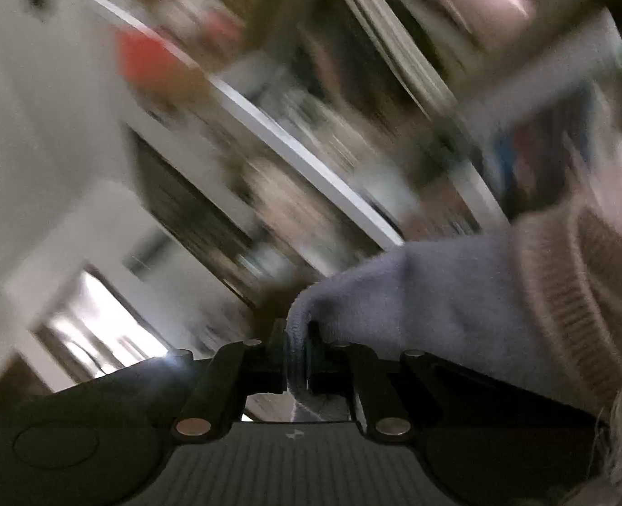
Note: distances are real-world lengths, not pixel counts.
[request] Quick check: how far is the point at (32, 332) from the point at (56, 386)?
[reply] approx. 1.7 ft
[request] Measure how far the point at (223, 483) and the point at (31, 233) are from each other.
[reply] approx. 10.2 ft
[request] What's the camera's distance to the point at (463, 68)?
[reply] approx. 0.9 ft
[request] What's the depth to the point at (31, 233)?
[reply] approx. 7.0 ft
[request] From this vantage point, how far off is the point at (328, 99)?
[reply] approx. 1.5 ft
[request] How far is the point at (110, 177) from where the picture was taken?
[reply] approx. 7.8 ft
